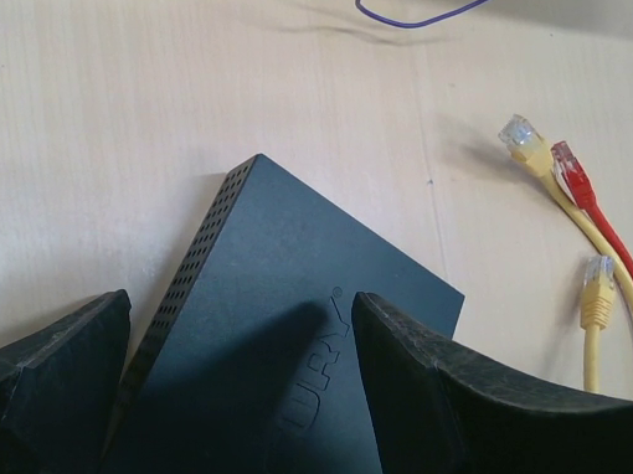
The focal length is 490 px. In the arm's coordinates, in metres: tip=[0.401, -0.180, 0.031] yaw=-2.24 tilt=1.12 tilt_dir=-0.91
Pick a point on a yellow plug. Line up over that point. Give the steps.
Yellow plug: pixel (597, 298)
Spot straight below the gripper: (241, 301)
Error right in the picture ≈ 0.197 m
Error up in the picture ≈ 0.007 m
Picture right, in the arm's axes = (cos(yaw), sin(yaw)) = (cos(-2.24), sin(-2.24)) = (-0.620, -0.784)
Picture up, in the arm's axes = (-sin(yaw), cos(yaw)) = (0.784, -0.620)
Move = error right × picture right + error up × picture up = 0.197 × (-0.620, -0.784) + 0.007 × (0.784, -0.620) = (-0.117, -0.159) m
Target = tip + move = (0.401, -0.180) + (-0.117, -0.159) = (0.284, -0.339) m
Length of the move = √((-0.117)² + (-0.159)²) = 0.197 m
Lined up already (within 0.02 m)? 0.197 ≥ 0.02, so no
